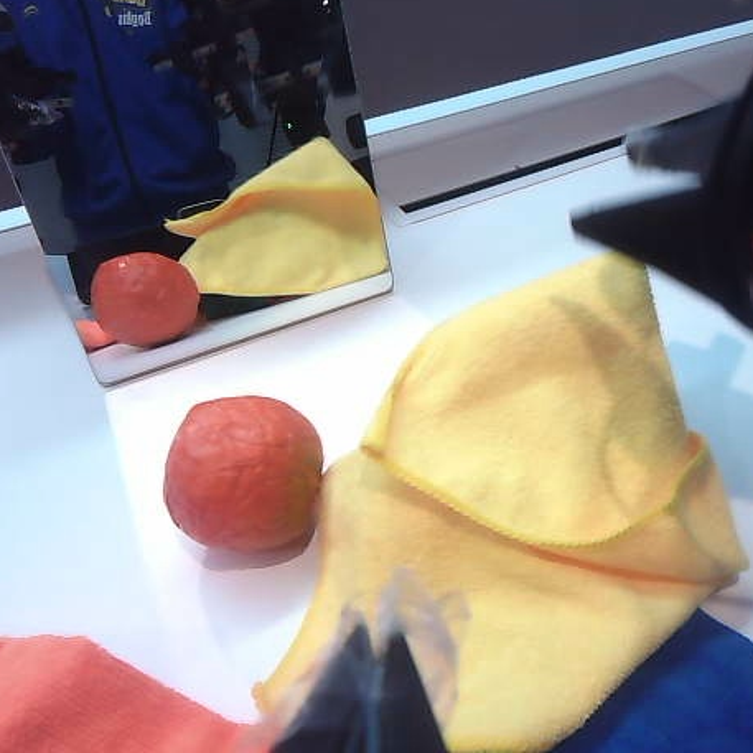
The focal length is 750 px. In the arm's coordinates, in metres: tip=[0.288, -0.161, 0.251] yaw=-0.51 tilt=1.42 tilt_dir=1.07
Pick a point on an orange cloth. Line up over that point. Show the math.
Orange cloth: pixel (46, 694)
Going straight down, the gripper lands: below the picture
Offset right in the picture ≈ -0.136 m
Offset up in the picture ≈ 0.080 m
Picture right, in the arm's axes = (cos(yaw), sin(yaw)) = (cos(-0.51), sin(-0.51)) = (0.873, -0.488)
Picture up, in the arm's axes = (-sin(yaw), cos(yaw)) = (0.488, 0.873)
Move = offset right × picture right + offset up × picture up = -0.136 × (0.873, -0.488) + 0.080 × (0.488, 0.873) = (-0.080, 0.136) m
Goal = tip + move = (0.288, -0.161) + (-0.080, 0.136) = (0.208, -0.025) m
Length of the move = √((-0.080)² + 0.136²) = 0.158 m
Lined up before moving (within 0.02 m)? 0.158 ≥ 0.02, so no
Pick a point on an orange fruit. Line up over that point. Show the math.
Orange fruit: pixel (244, 463)
Going straight down, the gripper lands: below the picture
Offset right in the picture ≈ -0.085 m
Offset up in the picture ≈ 0.171 m
Picture right, in the arm's axes = (cos(yaw), sin(yaw)) = (cos(-0.51), sin(-0.51)) = (0.873, -0.488)
Picture up, in the arm's axes = (-sin(yaw), cos(yaw)) = (0.488, 0.873)
Move = offset right × picture right + offset up × picture up = -0.085 × (0.873, -0.488) + 0.171 × (0.488, 0.873) = (0.009, 0.191) m
Goal = tip + move = (0.288, -0.161) + (0.009, 0.191) = (0.297, 0.030) m
Length of the move = √(0.009² + 0.191²) = 0.191 m
Lined up before moving (within 0.02 m)? 0.191 ≥ 0.02, so no
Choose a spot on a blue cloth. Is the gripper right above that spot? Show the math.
Blue cloth: pixel (709, 694)
Going straight down, the gripper lands: below the picture
Offset right in the picture ≈ 0.098 m
Offset up in the picture ≈ 0.098 m
Picture right, in the arm's axes = (cos(yaw), sin(yaw)) = (cos(-0.51), sin(-0.51)) = (0.873, -0.488)
Picture up, in the arm's axes = (-sin(yaw), cos(yaw)) = (0.488, 0.873)
Move = offset right × picture right + offset up × picture up = 0.098 × (0.873, -0.488) + 0.098 × (0.488, 0.873) = (0.133, 0.038) m
Goal = tip + move = (0.288, -0.161) + (0.133, 0.038) = (0.421, -0.123) m
Length of the move = √(0.133² + 0.038²) = 0.138 m
Lined up (within 0.02 m)? 0.138 ≥ 0.02, so no
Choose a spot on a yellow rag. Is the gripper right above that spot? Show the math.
Yellow rag: pixel (529, 472)
Going straight down, the gripper lands: below the picture
Offset right in the picture ≈ 0.035 m
Offset up in the picture ≈ 0.167 m
Picture right, in the arm's axes = (cos(yaw), sin(yaw)) = (cos(-0.51), sin(-0.51)) = (0.873, -0.488)
Picture up, in the arm's axes = (-sin(yaw), cos(yaw)) = (0.488, 0.873)
Move = offset right × picture right + offset up × picture up = 0.035 × (0.873, -0.488) + 0.167 × (0.488, 0.873) = (0.112, 0.129) m
Goal = tip + move = (0.288, -0.161) + (0.112, 0.129) = (0.400, -0.032) m
Length of the move = √(0.112² + 0.129²) = 0.171 m
Lined up (within 0.02 m)? 0.171 ≥ 0.02, so no
